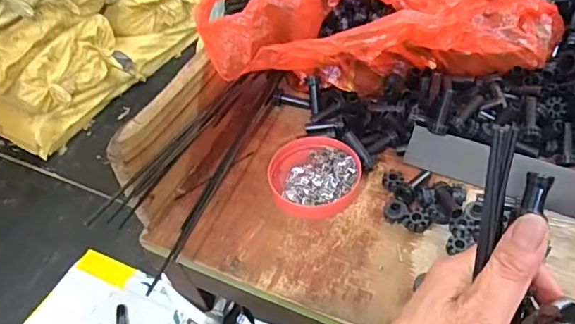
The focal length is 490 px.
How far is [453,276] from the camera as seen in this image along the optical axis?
0.247m

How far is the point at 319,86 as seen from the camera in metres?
0.490

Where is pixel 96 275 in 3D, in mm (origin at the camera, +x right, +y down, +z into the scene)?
(-505, 302, 1306)

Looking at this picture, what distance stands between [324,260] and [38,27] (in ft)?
4.234

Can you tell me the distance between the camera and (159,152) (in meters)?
0.405

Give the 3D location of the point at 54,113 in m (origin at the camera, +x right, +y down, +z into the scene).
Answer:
(-0.712, -0.149, 1.537)

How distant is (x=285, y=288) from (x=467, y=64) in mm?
269

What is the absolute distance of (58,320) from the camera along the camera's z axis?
1243mm

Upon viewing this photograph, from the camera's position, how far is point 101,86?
1629mm

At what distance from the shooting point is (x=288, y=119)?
19.50 inches

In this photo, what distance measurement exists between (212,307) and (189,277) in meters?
0.078

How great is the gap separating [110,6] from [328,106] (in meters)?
1.325

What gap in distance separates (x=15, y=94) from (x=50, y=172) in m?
0.273

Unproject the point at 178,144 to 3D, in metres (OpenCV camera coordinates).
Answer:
(-0.093, -0.015, 0.424)

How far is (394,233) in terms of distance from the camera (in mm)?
392

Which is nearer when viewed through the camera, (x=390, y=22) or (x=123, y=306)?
(x=390, y=22)

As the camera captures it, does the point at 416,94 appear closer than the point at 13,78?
Yes

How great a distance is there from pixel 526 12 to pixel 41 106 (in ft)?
4.584

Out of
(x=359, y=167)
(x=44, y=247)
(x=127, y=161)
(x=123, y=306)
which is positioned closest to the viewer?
(x=127, y=161)

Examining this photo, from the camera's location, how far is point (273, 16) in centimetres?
47.3

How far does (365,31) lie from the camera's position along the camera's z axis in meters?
0.392

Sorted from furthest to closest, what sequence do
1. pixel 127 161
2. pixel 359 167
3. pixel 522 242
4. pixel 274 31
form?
pixel 274 31, pixel 359 167, pixel 127 161, pixel 522 242
